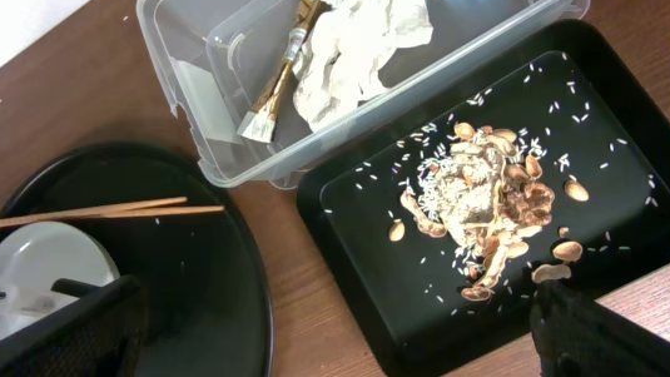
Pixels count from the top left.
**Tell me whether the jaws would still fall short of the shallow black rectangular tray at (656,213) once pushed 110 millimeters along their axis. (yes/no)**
yes

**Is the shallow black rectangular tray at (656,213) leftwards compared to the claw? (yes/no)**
no

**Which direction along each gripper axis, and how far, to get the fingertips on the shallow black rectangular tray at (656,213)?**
right: 246 millimeters, down: 102 millimeters, forward: 193 millimeters

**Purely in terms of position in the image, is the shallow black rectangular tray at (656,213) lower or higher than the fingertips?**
higher

